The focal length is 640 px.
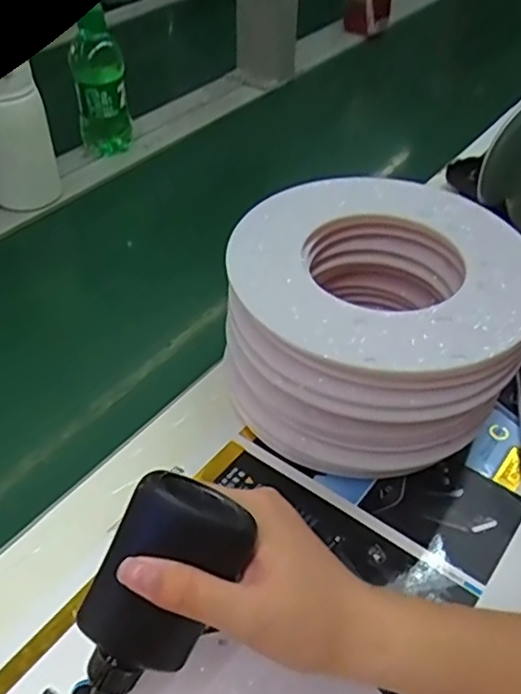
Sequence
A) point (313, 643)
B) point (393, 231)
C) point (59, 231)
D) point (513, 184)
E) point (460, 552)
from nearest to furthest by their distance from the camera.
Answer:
point (313, 643) → point (460, 552) → point (393, 231) → point (513, 184) → point (59, 231)

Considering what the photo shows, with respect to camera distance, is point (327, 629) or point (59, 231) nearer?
point (327, 629)

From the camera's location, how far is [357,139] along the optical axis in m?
1.383

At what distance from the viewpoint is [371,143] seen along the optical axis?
1.386m

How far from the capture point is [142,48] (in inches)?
64.47

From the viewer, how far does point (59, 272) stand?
2.643 ft

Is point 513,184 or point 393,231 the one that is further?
point 513,184

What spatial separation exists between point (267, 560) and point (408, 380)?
0.446 feet

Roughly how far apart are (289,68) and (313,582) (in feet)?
3.012

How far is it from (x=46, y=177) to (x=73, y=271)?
0.423 feet

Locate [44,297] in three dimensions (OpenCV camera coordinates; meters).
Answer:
(-0.271, -0.062, 0.799)

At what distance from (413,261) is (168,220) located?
1.652 ft

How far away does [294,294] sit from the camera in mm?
396

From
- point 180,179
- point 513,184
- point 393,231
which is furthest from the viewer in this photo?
point 180,179

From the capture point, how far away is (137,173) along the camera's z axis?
853 mm

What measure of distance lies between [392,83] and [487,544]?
1.082 meters

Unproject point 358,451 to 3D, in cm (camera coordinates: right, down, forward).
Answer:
(6.4, 6.9, 41.8)

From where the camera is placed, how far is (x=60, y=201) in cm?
76.4

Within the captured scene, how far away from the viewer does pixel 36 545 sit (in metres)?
0.409

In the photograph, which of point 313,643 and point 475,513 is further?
point 475,513

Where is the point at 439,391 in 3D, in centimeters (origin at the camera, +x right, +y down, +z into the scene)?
(10.3, 2.6, 36.9)

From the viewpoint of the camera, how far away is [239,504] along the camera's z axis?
281mm

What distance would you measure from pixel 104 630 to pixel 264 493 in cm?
9.8
